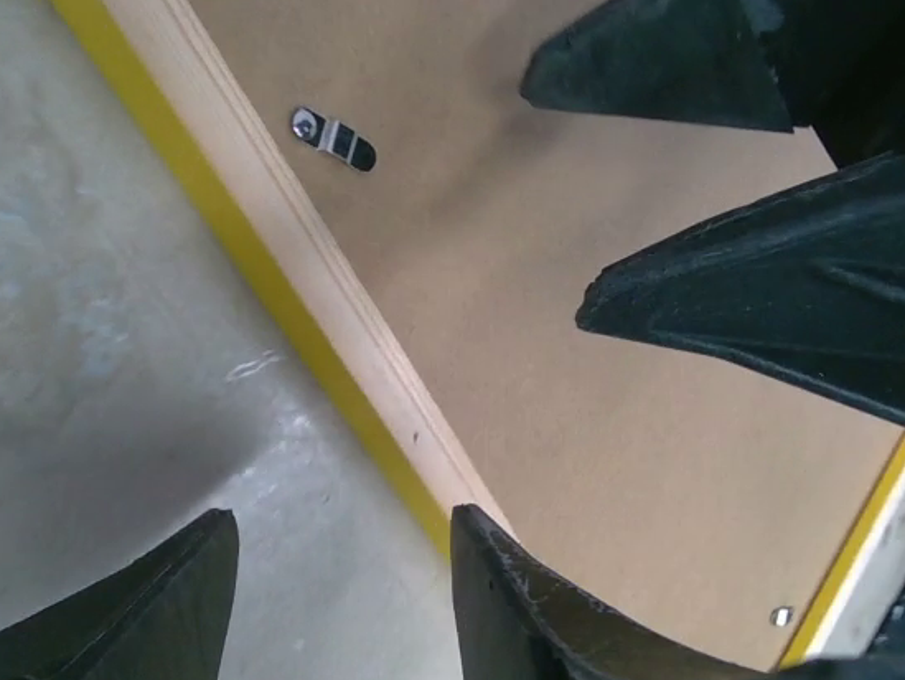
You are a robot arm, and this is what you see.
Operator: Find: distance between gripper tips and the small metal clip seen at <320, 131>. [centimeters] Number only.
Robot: 9.0
